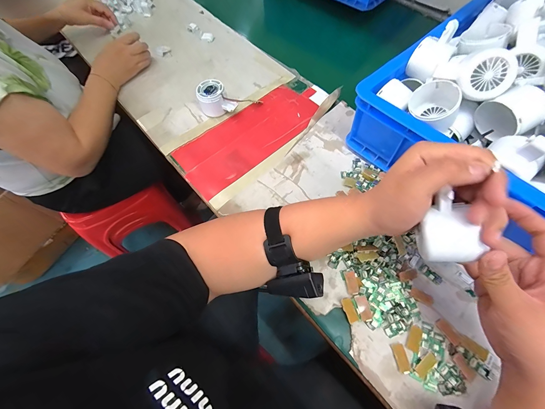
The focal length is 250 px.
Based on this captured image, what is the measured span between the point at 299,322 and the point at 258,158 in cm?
78.9

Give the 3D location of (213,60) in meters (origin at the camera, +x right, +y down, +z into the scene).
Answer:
(-0.148, -0.361, 0.629)

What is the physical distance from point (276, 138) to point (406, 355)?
15.86 inches

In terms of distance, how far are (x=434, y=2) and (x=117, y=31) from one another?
86.5 cm

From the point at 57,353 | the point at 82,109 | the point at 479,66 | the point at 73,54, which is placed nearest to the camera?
the point at 57,353

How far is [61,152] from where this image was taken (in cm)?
48.0

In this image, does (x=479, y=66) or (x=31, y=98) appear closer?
(x=479, y=66)

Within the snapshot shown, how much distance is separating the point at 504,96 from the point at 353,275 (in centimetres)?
29.3

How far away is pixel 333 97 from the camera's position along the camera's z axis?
51.3 centimetres

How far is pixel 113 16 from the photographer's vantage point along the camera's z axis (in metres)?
0.697

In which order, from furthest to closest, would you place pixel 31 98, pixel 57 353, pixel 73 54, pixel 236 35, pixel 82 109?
1. pixel 73 54
2. pixel 236 35
3. pixel 82 109
4. pixel 31 98
5. pixel 57 353

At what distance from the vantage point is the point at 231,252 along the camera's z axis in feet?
1.108

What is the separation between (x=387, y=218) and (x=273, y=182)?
0.788 ft

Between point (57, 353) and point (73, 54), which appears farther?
point (73, 54)

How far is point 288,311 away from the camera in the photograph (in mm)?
1035

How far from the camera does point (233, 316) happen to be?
52.8 centimetres

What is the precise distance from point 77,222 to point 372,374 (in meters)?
0.838

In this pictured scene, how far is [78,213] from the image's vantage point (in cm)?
72.6

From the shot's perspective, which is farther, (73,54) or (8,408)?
(73,54)

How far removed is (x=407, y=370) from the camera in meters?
0.309

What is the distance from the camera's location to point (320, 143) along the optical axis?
1.592 ft

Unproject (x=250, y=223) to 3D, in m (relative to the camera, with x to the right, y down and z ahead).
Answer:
(-0.030, 0.025, 0.337)

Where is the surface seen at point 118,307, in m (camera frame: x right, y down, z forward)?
(-0.149, 0.099, 0.242)
